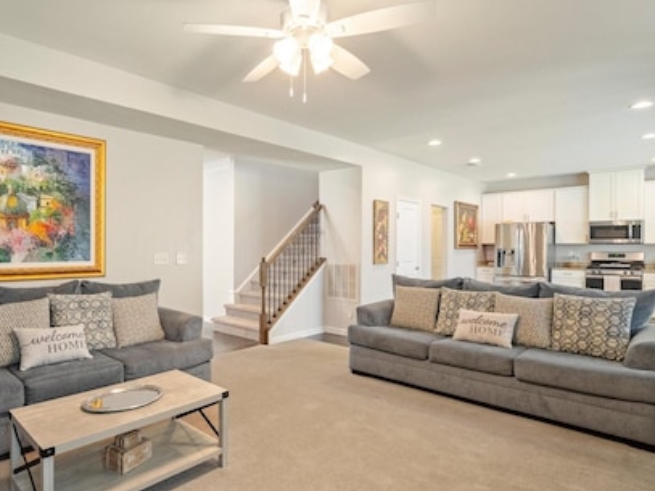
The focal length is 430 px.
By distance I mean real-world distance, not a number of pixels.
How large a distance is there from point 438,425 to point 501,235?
6887 millimetres

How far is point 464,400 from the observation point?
379 centimetres

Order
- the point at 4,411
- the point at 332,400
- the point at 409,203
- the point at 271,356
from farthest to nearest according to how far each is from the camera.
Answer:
the point at 409,203 → the point at 271,356 → the point at 332,400 → the point at 4,411

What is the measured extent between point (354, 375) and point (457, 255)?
5.55m

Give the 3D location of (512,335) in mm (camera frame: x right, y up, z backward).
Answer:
(1502, -760, -3911)

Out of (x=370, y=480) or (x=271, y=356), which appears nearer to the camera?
(x=370, y=480)

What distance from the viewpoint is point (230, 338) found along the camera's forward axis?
5846mm

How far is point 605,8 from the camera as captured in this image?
2.92m

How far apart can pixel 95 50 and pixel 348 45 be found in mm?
1845

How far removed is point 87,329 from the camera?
121 inches

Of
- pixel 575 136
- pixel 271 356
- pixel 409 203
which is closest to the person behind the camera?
pixel 271 356

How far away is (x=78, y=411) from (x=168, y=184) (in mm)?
2794

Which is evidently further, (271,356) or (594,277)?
(594,277)

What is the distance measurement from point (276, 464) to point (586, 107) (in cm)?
458

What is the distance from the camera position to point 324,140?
5.59m

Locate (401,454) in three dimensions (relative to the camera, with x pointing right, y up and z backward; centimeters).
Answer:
(43, -129, -275)

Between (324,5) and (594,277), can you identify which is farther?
(594,277)

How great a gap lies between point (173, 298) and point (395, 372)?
93.8 inches

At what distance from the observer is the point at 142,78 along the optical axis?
344cm

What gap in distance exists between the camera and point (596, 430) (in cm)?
324

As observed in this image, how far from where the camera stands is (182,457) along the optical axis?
2250 mm

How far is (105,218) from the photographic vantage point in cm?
376

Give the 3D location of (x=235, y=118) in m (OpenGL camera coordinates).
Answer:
(-0.97, 1.31, -4.33)
